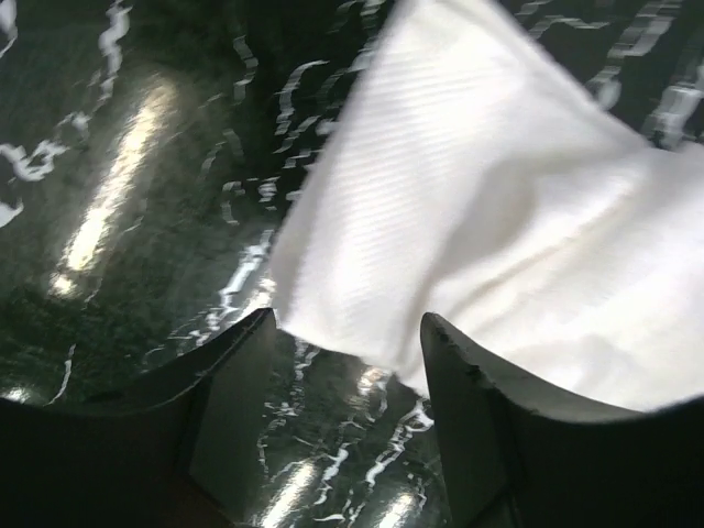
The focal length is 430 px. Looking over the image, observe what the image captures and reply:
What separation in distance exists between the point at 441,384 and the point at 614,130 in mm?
216

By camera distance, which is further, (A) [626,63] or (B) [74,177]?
(A) [626,63]

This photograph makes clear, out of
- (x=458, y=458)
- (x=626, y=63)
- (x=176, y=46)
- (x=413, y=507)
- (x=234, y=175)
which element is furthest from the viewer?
(x=413, y=507)

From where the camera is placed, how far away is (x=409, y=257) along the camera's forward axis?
239mm

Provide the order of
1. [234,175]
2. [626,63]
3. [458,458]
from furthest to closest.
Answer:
1. [626,63]
2. [234,175]
3. [458,458]

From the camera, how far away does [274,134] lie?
8.39 inches

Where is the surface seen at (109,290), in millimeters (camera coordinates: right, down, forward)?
(-127, 12, 222)

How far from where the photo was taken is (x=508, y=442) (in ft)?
0.219

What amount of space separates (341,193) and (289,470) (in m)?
0.197

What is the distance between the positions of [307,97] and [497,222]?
124 mm

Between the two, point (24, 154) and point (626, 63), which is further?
point (626, 63)

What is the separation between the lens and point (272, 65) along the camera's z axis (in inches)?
7.93

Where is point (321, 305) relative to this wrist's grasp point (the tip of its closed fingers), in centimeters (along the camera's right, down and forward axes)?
(-1.5, 0.0, 7.9)

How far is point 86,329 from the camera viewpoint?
0.227 m

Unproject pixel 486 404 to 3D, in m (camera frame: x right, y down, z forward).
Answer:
(0.024, 0.025, 0.078)

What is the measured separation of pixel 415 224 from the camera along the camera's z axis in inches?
9.30

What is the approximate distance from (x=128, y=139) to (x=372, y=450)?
0.819 feet

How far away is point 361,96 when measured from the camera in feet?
0.696

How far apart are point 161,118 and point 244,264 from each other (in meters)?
0.082

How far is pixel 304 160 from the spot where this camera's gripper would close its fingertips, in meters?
0.106

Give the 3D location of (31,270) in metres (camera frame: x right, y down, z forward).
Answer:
(-0.159, 0.001, 0.209)

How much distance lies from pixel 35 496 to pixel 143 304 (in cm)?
20.2

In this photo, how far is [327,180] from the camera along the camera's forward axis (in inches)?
8.65

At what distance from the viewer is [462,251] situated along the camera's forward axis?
0.244 metres

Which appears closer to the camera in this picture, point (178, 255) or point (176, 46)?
point (176, 46)

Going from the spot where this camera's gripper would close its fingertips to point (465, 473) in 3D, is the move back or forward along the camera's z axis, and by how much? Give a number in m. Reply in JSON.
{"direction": "back", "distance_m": 0.057}

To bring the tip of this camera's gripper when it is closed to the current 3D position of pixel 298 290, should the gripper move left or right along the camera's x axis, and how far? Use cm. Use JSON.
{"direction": "left", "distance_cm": 2.7}
